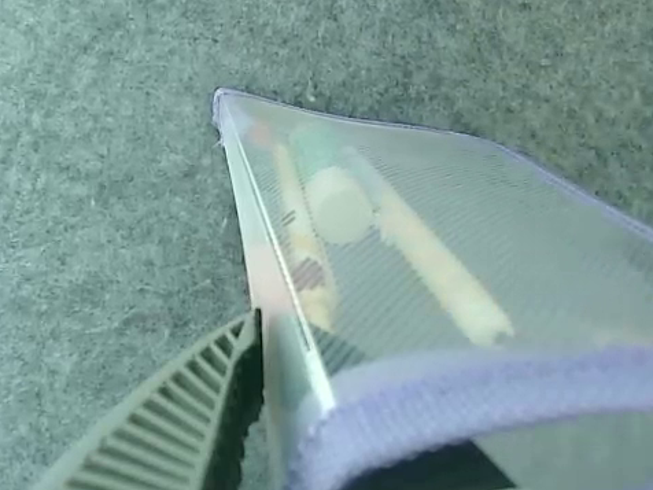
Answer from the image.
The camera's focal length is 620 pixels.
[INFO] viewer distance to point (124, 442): 94 millimeters
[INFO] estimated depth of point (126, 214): 285 millimeters
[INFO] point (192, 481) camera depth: 88 millimeters
